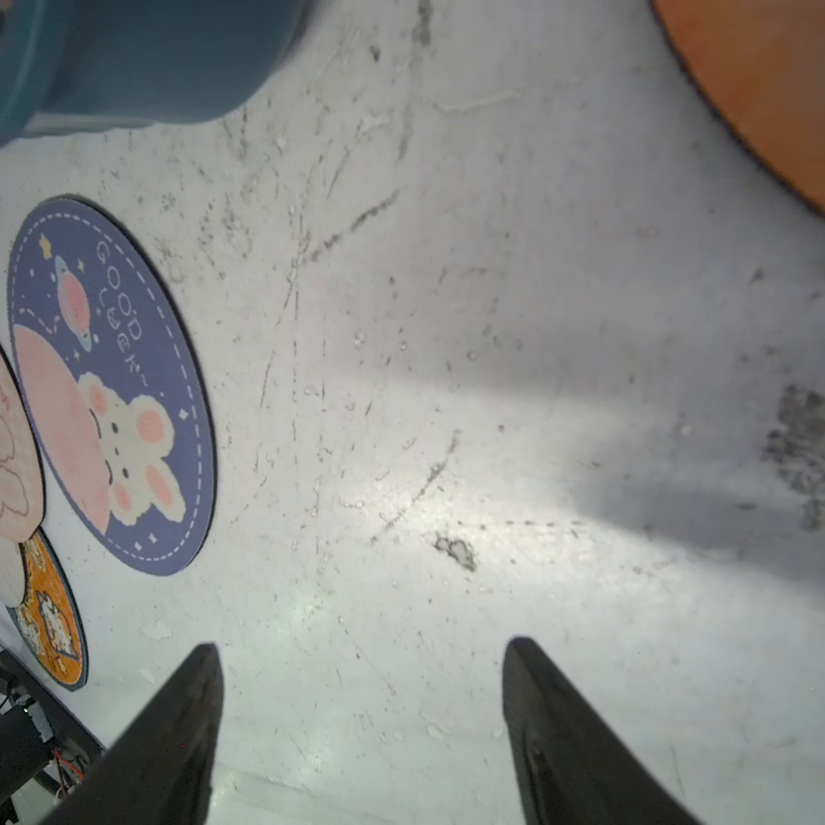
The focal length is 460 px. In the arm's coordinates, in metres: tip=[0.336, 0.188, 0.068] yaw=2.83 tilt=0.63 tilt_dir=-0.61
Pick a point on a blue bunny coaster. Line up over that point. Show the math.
Blue bunny coaster: pixel (111, 386)
Where the gripper would land: (465, 545)
Offset right in the image ≈ -0.182 m
Offset up in the image ≈ 0.018 m
Image right, in the arm's axes = (cos(yaw), sin(yaw)) = (cos(2.83), sin(2.83)) = (-0.952, 0.307)
Image up, in the arm's axes = (-sin(yaw), cos(yaw)) = (-0.307, -0.952)
Move = offset right × image right + offset up × image up = -0.182 × (-0.952, 0.307) + 0.018 × (-0.307, -0.952) = (0.168, -0.073) m
Goal = tip + move = (0.336, 0.188) + (0.168, -0.073) = (0.504, 0.115) m
Length of the move = √(0.168² + (-0.073)²) = 0.183 m
Already lined up (within 0.02 m)? 0.183 ≥ 0.02, so no
